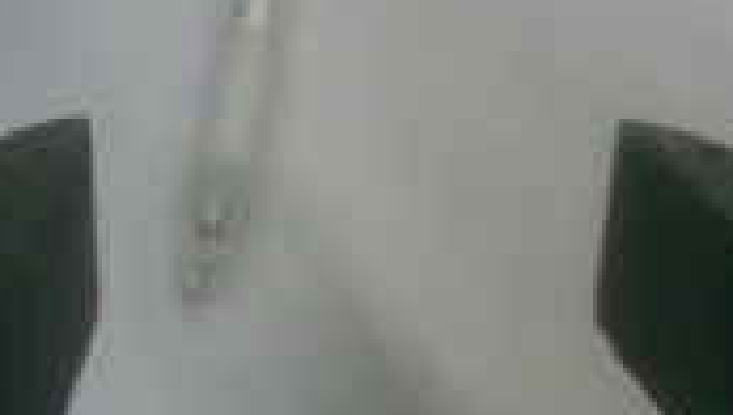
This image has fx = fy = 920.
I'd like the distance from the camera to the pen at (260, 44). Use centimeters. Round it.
approx. 18 cm
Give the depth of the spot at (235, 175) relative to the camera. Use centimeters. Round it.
approx. 16 cm
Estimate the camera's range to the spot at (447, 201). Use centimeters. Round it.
approx. 17 cm
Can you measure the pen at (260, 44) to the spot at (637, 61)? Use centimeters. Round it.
approx. 7 cm
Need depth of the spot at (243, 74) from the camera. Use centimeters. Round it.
approx. 17 cm
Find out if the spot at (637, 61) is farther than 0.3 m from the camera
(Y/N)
N
